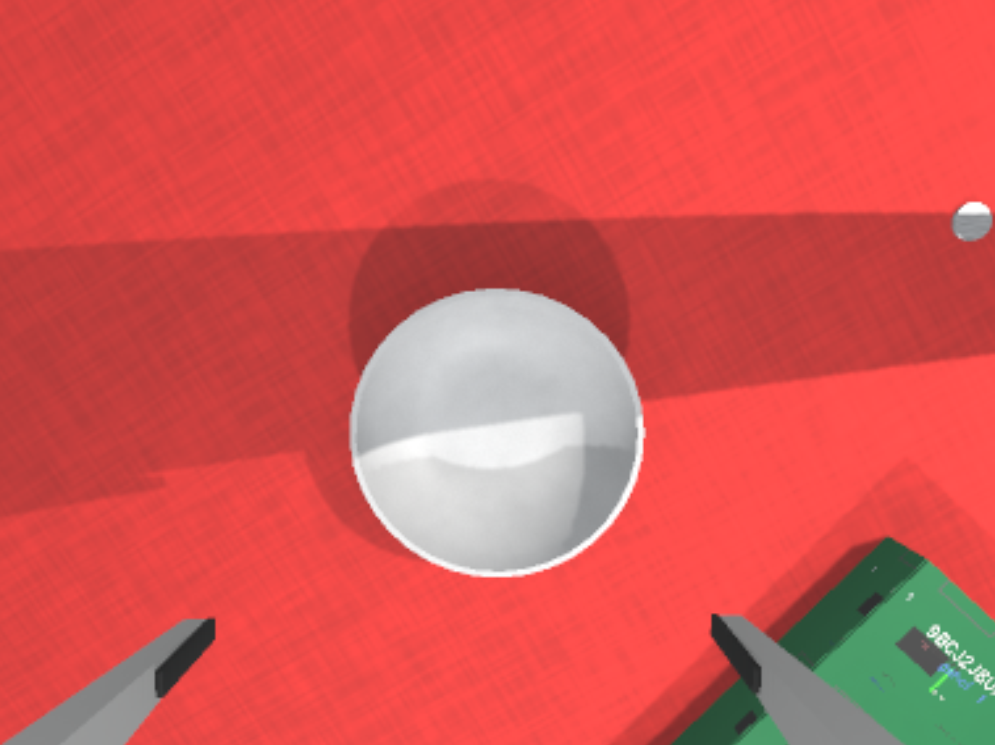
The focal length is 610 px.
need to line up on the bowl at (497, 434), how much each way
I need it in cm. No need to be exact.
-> 1cm to the right and 0cm up
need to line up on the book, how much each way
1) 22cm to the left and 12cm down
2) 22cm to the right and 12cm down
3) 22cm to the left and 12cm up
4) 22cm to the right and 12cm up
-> 2) 22cm to the right and 12cm down
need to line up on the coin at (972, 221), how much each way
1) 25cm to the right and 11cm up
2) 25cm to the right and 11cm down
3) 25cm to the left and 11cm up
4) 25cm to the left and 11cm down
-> 1) 25cm to the right and 11cm up
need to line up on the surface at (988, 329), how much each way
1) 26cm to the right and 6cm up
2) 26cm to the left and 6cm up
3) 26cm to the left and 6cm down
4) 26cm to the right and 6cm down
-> 1) 26cm to the right and 6cm up
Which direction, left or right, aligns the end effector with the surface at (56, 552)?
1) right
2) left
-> 2) left
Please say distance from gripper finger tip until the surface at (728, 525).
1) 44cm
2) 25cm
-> 2) 25cm
